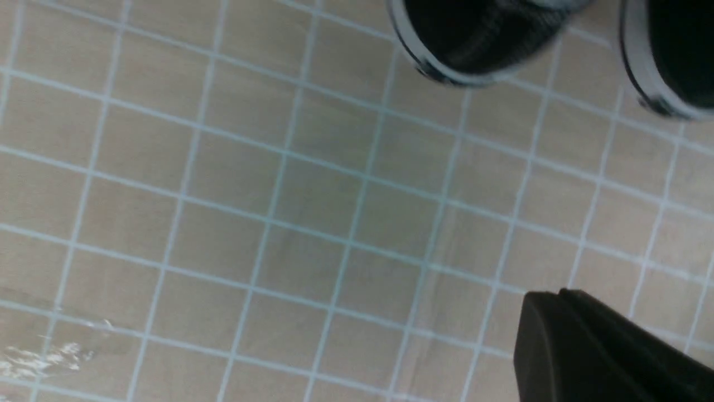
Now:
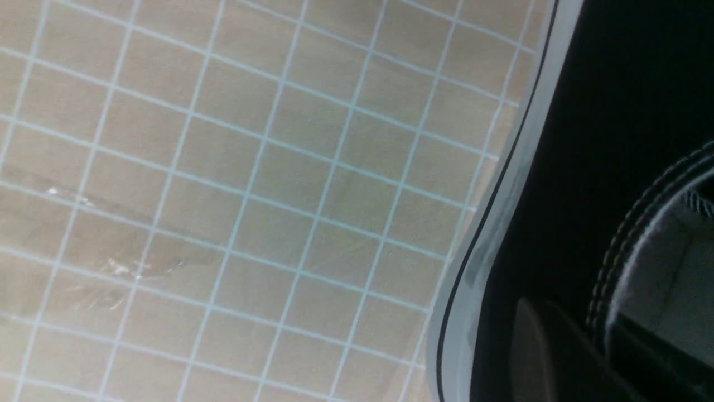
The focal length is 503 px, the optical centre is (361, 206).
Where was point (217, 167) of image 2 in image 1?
[126, 235]
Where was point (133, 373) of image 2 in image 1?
out of view
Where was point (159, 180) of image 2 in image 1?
[57, 255]
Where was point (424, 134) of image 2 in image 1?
[373, 181]
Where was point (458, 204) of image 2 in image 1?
[416, 261]
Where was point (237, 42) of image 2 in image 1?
[141, 86]
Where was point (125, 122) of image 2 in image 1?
[13, 190]
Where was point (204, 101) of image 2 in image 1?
[106, 157]
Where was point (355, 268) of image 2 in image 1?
[301, 346]
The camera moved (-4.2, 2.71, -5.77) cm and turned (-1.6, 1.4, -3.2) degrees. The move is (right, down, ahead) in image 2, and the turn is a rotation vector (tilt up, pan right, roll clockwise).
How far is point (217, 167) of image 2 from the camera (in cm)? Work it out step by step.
Same point in image 1: (126, 235)
Lens distortion: small
Corrected for the turn = (126, 235) rotated by (1.6, -1.4, 3.2) degrees = (110, 208)
Shift in x = 110 - 217 = -107 px
Pixels from centre = 110 - 361 = -251 px
Depth = (focal length * move right - pixels from centre * move ahead) / shift = (503 * (-4.2) - (-251) * (-5.77)) / (-107) = (-2112.6 - 1448.27) / (-107) = -3560.87 / (-107) = 33.3 cm
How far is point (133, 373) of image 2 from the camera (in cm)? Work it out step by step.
Same point in image 1: out of view, so can't triangulate
Depth by eye ~ 33.7 cm
